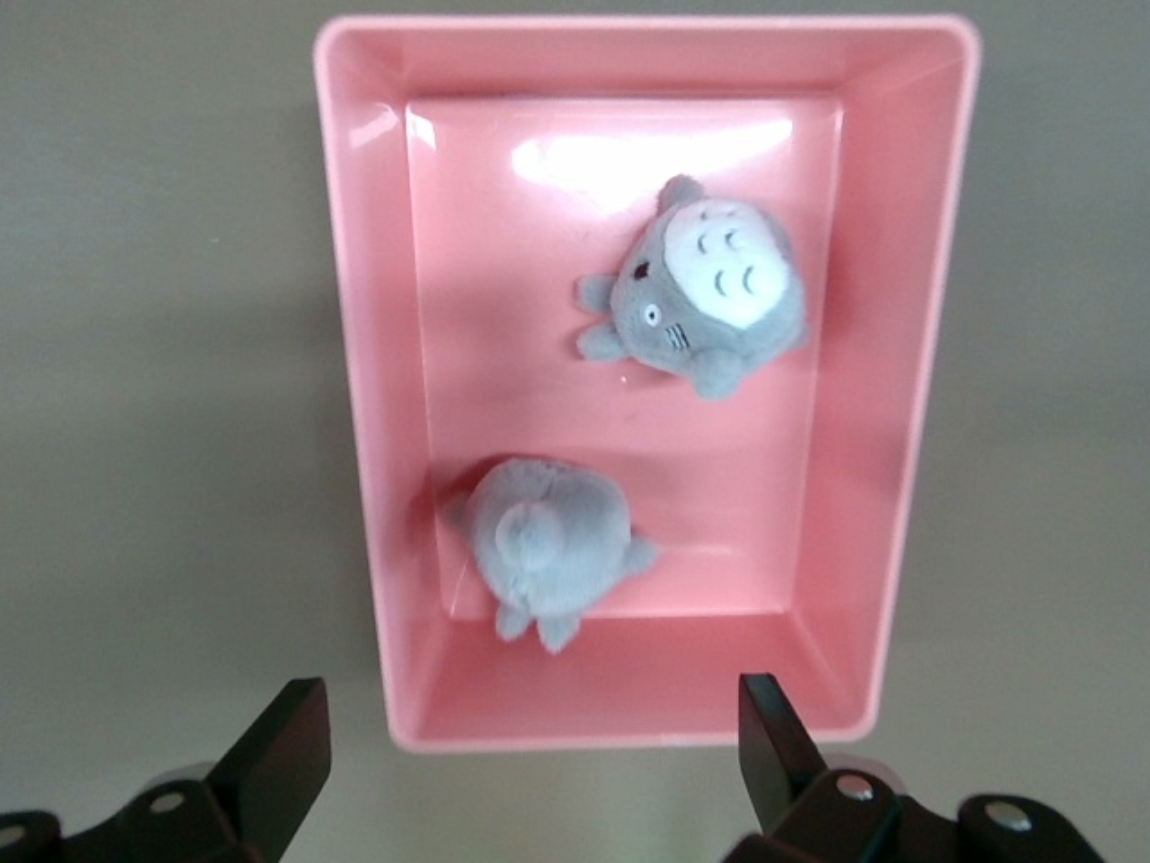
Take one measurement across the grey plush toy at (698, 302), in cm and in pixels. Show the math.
Actual size ≈ 8.5 cm
Opposite edges: (644, 362), (773, 220)
Size in pixels = sqrt((773 - 644)^2 + (362 - 220)^2) = 192 px
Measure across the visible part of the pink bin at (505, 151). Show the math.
Actual size ≈ 24.1 cm
Opposite edges: (350, 384), (927, 383)
Size in pixels = sqrt((927 - 350)^2 + (384 - 383)^2) = 577 px
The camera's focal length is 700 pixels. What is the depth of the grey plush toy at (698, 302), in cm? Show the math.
Depth = focal length * actual size / size in pixels = 700 * 8.5 / 192 = 31.0 cm
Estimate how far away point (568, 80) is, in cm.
31.6
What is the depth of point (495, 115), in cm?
34.0
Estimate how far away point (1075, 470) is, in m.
0.41
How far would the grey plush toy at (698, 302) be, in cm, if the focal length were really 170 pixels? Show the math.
Depth = focal length * actual size / size in pixels = 170 * 8.5 / 192 = 7.5 cm
